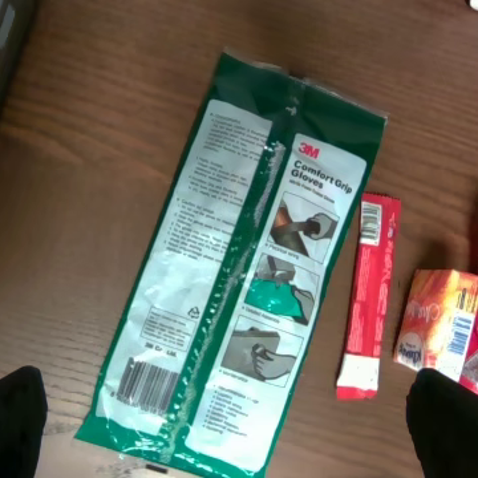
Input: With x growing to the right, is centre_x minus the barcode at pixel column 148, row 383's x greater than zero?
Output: Yes
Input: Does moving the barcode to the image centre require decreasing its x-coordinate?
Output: No
